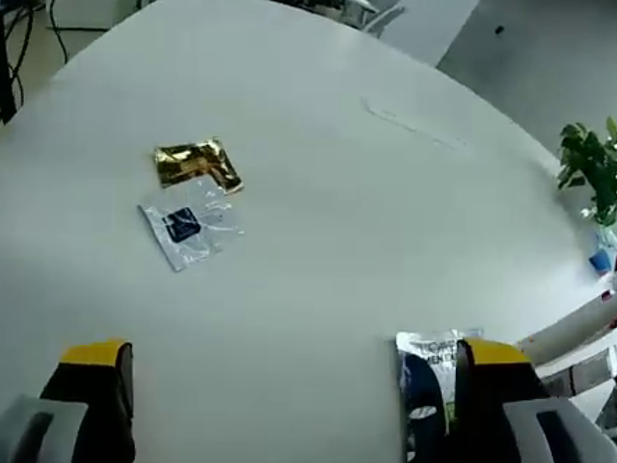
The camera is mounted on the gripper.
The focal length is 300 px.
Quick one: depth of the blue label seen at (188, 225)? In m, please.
0.201 metres
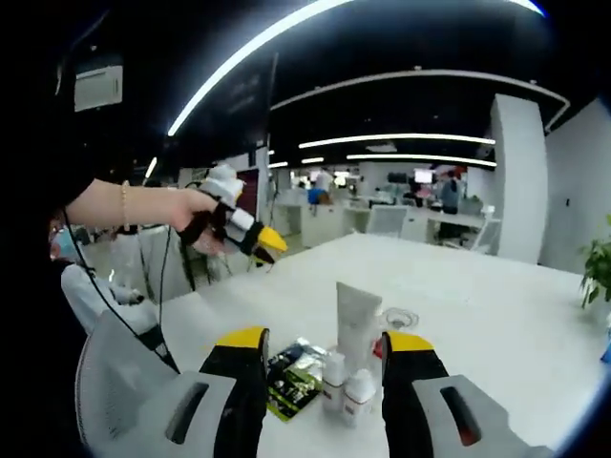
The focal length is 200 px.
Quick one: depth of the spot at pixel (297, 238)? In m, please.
3.879 metres
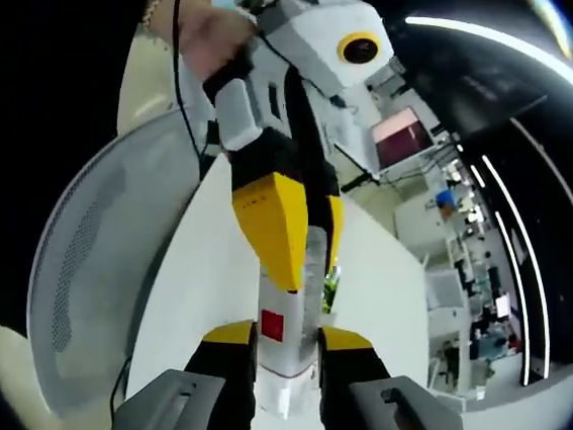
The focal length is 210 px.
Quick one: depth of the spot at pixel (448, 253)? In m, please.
2.016 metres
